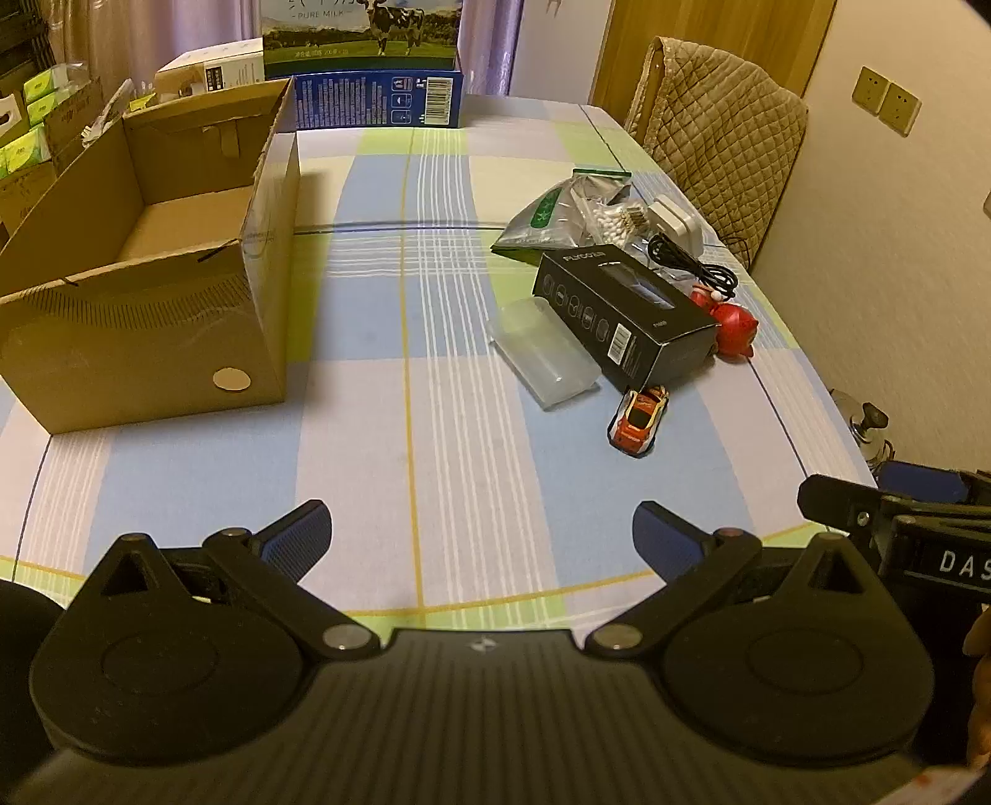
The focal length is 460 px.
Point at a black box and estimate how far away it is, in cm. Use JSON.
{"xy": [638, 325], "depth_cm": 28.8}
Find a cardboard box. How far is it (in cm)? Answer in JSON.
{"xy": [146, 275], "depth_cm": 18.1}
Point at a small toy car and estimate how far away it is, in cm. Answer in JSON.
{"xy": [638, 415], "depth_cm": 29.5}
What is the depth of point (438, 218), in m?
0.445
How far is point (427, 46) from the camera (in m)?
0.494
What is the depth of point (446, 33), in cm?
48.3
